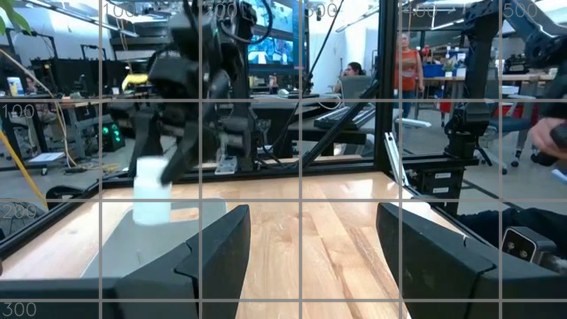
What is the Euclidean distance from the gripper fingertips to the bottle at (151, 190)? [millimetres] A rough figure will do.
Approx. 248 mm.

